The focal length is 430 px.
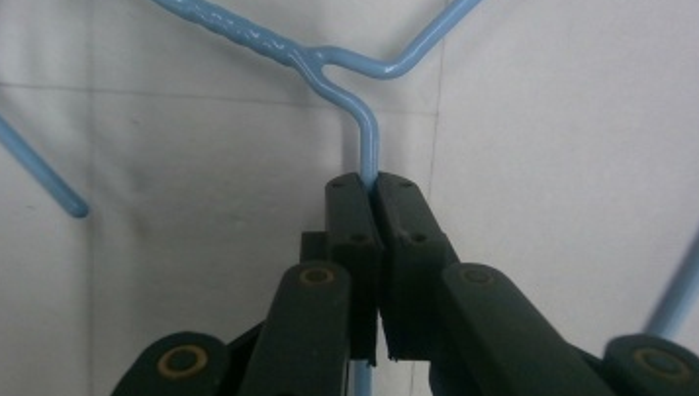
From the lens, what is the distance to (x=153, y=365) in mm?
54

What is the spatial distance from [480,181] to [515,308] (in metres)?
0.057

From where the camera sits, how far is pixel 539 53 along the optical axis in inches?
4.40

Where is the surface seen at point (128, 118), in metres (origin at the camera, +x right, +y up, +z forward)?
(-0.058, 0.021, 0.109)

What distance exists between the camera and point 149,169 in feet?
0.365

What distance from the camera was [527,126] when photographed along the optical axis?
4.51 inches

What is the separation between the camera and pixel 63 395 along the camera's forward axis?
0.391 feet

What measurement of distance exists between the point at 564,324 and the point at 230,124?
109mm

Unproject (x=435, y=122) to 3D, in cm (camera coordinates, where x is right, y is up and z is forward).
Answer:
(2.3, 2.0, 11.3)

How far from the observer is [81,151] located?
0.109 metres

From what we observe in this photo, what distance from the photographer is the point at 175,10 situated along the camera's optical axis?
10.5 centimetres

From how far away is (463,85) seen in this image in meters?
0.112

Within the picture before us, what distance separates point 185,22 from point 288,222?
0.192 feet

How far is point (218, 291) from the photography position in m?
0.117

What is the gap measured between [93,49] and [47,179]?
0.037 meters

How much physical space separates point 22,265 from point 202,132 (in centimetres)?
6.3

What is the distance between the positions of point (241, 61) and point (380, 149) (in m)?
0.043

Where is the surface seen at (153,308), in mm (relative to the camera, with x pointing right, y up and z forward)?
(-55, -31, 117)
